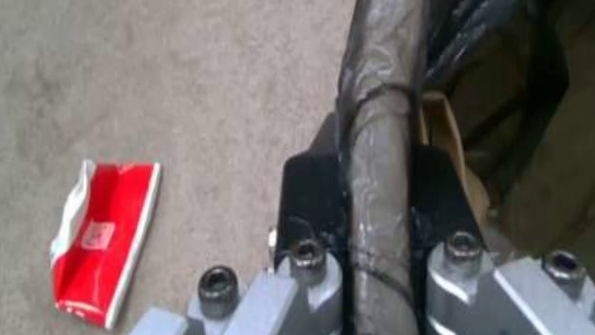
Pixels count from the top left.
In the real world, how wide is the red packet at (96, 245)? My estimate is 8.4 cm.
